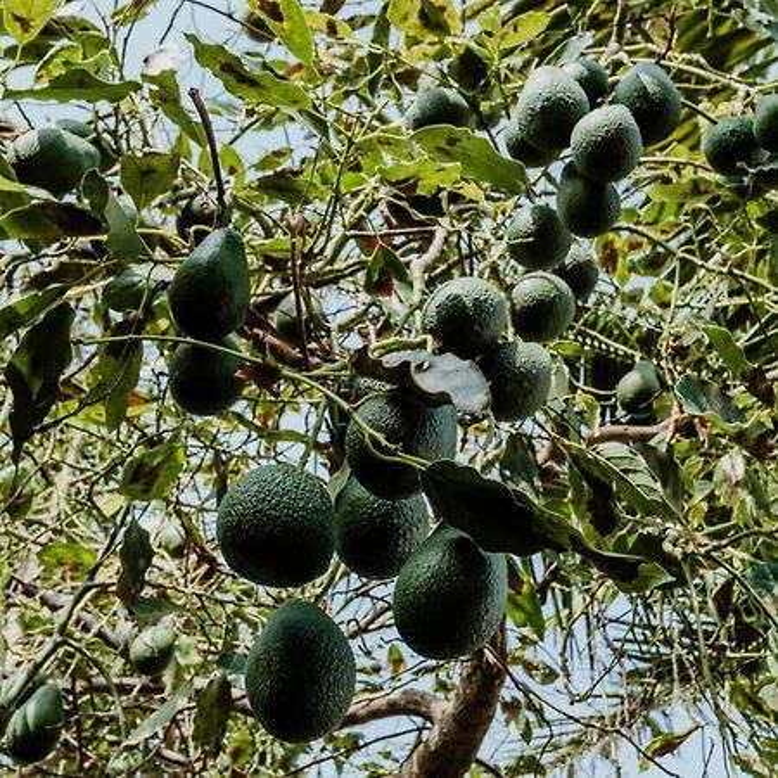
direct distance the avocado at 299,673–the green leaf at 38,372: 28.9 cm.
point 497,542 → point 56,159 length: 52.3 cm.
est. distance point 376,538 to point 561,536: 16.1 cm.
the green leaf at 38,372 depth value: 125.5 cm.
